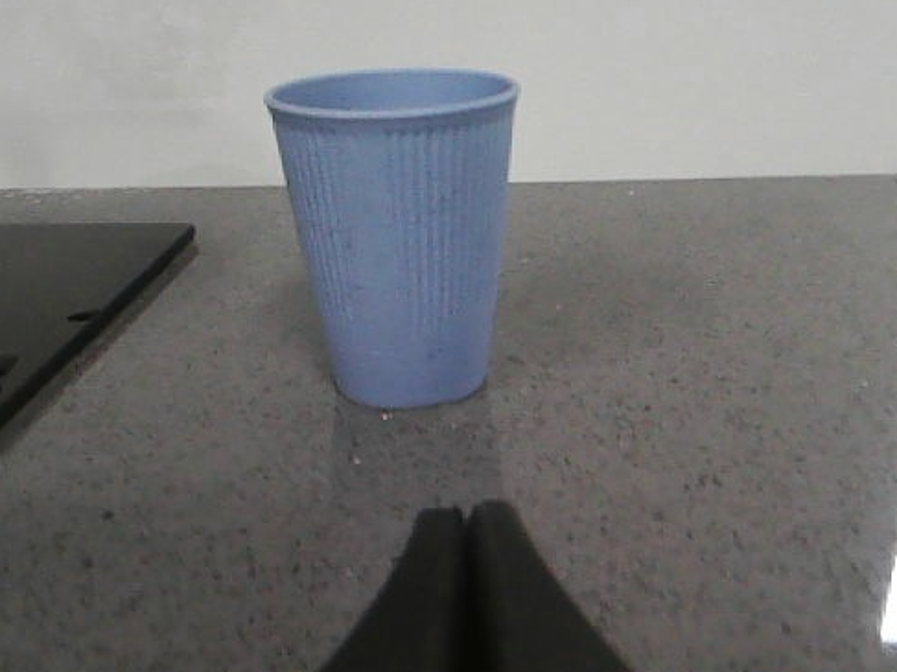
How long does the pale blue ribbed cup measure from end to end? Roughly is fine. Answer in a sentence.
Along its longest axis, the pale blue ribbed cup measures 12 cm.
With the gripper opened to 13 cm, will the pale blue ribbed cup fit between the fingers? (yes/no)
yes
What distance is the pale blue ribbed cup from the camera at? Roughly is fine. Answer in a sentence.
The estimated depth of the pale blue ribbed cup from the camera is 27 cm.
